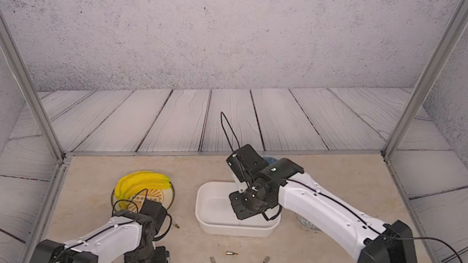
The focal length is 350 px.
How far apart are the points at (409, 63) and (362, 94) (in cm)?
14.7
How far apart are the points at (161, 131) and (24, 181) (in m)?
0.455
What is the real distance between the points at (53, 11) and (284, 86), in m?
0.674
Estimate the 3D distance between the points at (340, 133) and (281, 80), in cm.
32.2
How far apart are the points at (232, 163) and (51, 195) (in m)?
0.716
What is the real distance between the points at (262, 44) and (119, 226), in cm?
65.2
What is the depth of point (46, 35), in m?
0.946
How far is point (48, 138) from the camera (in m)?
1.182
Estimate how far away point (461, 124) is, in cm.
92.5
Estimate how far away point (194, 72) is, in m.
1.036
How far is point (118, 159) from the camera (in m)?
1.230
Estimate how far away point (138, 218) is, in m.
0.698
